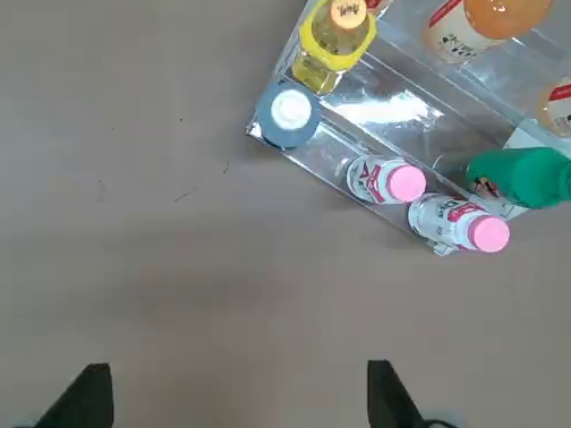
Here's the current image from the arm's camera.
Prompt: How far is the fingertip position from the green bottle at pixel x=536, y=178?
[A] 64.8 cm
[B] 40.2 cm
Response: [B]

